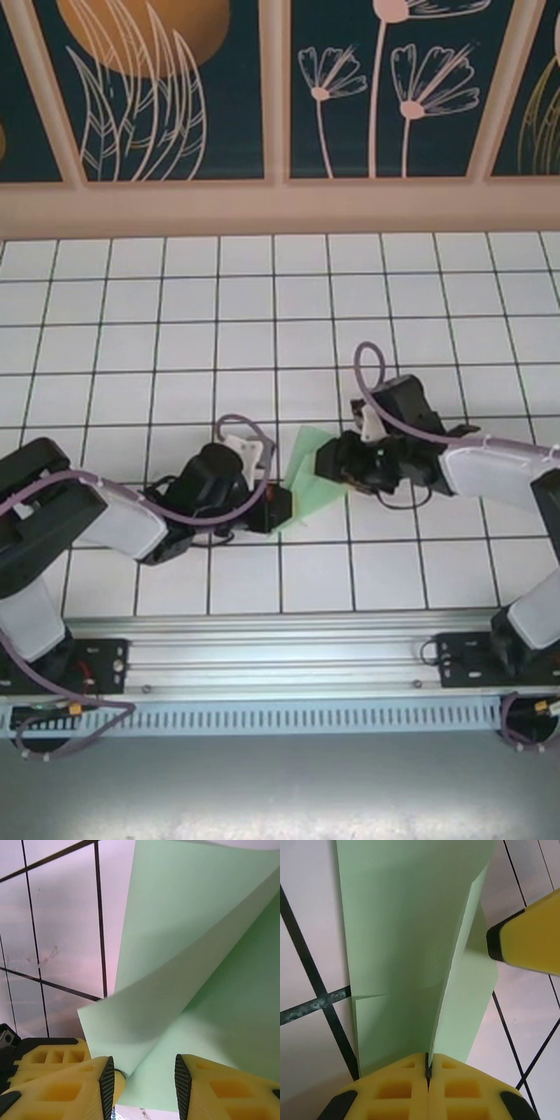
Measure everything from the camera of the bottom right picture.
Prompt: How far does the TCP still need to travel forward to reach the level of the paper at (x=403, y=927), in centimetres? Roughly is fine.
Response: about 4 cm

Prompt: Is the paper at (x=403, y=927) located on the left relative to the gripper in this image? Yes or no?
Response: yes

